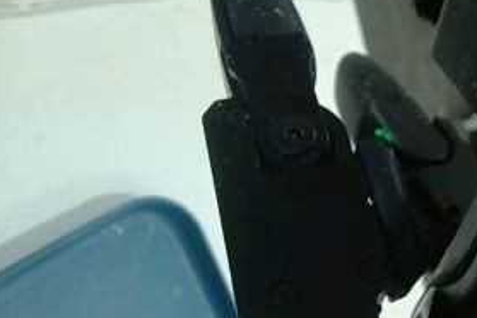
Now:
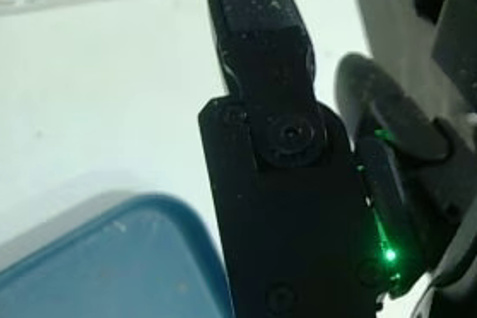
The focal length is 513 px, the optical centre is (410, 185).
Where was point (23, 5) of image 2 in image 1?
[26, 9]
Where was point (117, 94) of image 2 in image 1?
[117, 98]
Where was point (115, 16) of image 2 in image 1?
[117, 21]
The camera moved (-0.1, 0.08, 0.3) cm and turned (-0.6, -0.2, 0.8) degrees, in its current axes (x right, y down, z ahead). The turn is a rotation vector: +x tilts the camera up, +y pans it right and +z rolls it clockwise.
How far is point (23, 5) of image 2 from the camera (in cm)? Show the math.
Same point in image 1: (26, 9)
Lens distortion: small
Corrected for the turn = (26, 9) rotated by (0.6, 0.2, -0.8) degrees = (25, 9)
Parallax in y = 9 − 5 = 4 px, too small to triangulate
Depth ≈ 21.6 cm
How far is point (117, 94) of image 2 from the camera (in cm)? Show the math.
Same point in image 1: (117, 98)
Lens distortion: small
Corrected for the turn = (117, 98) rotated by (0.6, 0.2, -0.8) degrees = (118, 97)
Parallax in y = 97 − 94 = 3 px, too small to triangulate
Depth ≈ 25.4 cm
